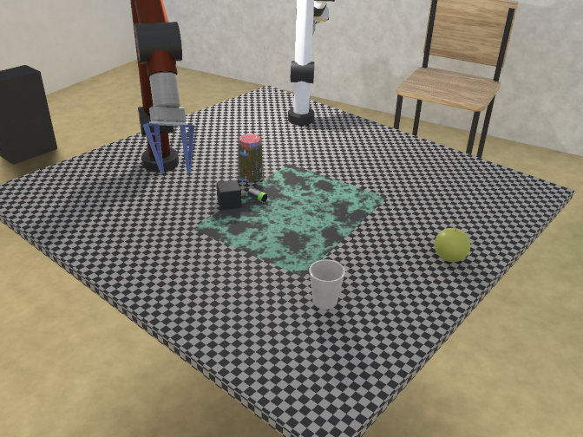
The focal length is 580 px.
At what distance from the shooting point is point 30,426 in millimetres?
1709

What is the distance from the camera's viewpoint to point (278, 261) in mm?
1349

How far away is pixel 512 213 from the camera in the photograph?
1546mm

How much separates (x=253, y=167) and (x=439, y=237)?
0.56 m

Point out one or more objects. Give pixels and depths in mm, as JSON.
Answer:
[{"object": "battery", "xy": [258, 195], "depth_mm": 1556}, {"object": "jar", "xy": [250, 158], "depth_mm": 1605}, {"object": "cube", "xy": [228, 194], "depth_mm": 1508}, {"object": "cup", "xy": [326, 290], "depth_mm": 1175}]

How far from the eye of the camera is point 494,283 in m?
1.32

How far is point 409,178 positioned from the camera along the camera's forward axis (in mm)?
1698

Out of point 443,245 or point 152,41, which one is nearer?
point 152,41

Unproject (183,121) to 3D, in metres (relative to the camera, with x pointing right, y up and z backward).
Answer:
(-0.234, 0.210, -1.257)

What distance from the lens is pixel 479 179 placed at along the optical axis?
1.70m

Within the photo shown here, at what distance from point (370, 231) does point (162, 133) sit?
2.157 feet

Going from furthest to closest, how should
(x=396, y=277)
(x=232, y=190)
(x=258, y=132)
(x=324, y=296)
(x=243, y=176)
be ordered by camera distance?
(x=258, y=132) → (x=243, y=176) → (x=232, y=190) → (x=396, y=277) → (x=324, y=296)

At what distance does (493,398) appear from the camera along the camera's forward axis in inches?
71.54

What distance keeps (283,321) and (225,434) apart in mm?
685

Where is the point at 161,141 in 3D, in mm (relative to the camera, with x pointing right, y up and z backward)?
(-372, 220, -1665)

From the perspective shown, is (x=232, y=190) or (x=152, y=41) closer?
(x=152, y=41)

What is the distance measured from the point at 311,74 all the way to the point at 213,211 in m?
0.65

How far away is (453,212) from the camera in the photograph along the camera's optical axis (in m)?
1.54
